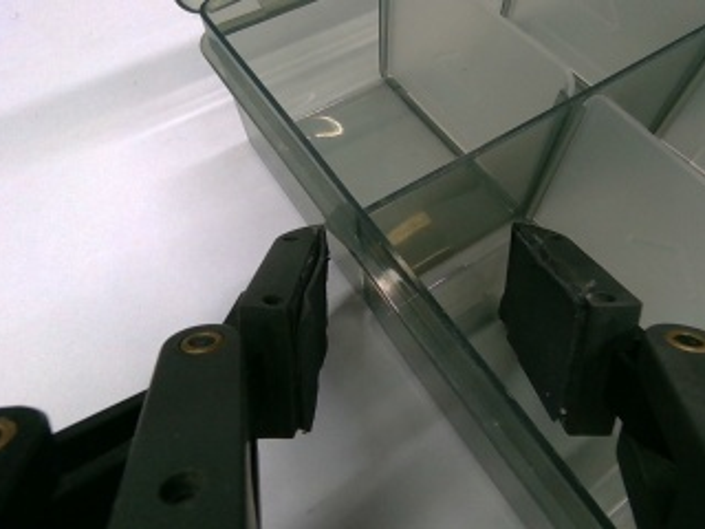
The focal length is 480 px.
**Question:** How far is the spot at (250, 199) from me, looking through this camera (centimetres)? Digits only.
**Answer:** 13.1

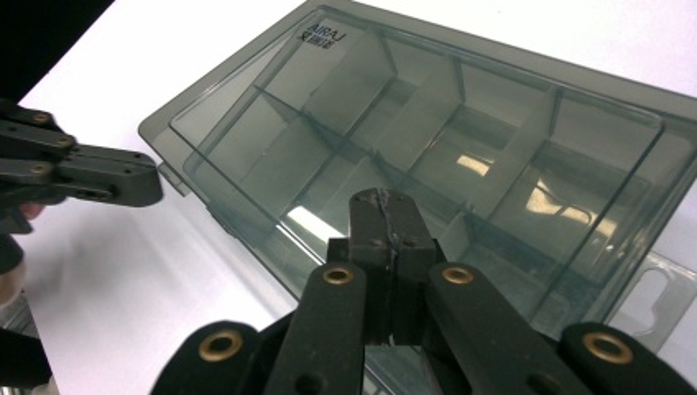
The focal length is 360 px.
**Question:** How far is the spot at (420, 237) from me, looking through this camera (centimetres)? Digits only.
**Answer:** 8.2

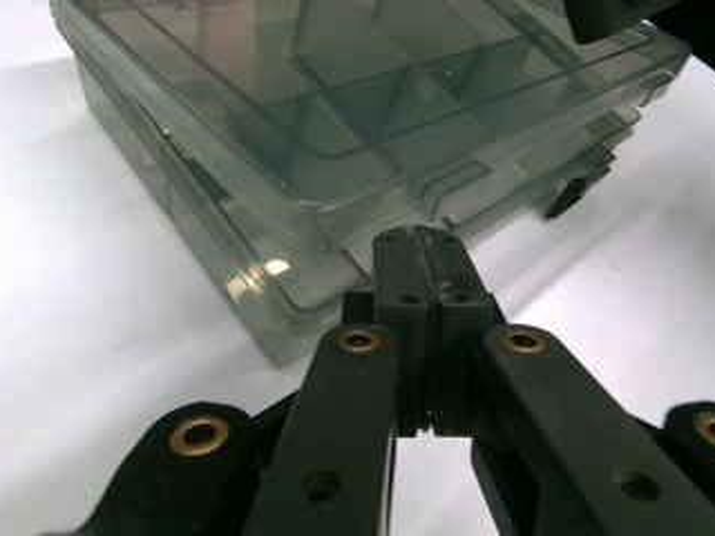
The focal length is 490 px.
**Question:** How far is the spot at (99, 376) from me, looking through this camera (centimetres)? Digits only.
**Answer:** 13.6

